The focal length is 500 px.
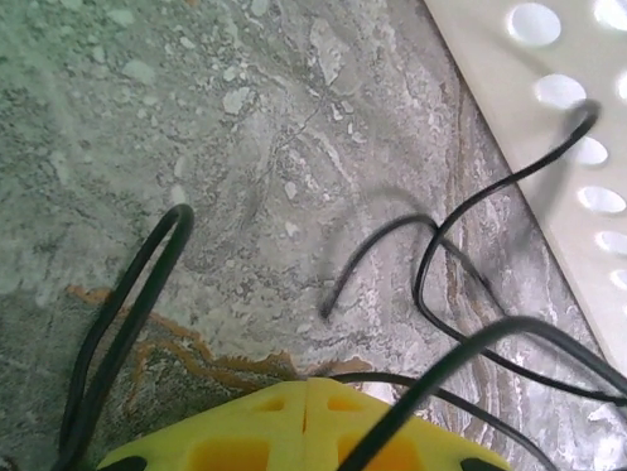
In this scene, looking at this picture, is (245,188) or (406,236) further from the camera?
(406,236)

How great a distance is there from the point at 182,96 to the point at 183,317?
28 millimetres

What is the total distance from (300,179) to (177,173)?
0.062 feet

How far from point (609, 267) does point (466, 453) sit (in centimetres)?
9.4

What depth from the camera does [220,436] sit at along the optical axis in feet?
0.23

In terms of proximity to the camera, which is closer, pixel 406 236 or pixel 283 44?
pixel 283 44

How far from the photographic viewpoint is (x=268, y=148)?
0.225 feet

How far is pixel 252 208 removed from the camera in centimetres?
6.9

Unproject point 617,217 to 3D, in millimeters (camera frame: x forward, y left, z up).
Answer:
(121, -73, 4)

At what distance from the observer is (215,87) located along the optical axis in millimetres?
63

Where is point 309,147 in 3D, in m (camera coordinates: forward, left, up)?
(0.072, 0.001, 0.013)

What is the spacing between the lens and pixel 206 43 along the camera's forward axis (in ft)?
0.20

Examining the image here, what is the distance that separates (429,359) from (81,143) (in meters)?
0.07

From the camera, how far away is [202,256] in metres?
0.07

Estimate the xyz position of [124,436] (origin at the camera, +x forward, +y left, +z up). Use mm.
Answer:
(63, 24, -26)

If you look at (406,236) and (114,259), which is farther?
(406,236)

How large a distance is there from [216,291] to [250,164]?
0.70 inches

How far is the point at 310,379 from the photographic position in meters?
0.08

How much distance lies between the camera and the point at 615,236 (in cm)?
12.7

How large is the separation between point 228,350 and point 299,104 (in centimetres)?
3.6

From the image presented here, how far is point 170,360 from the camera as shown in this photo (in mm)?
65
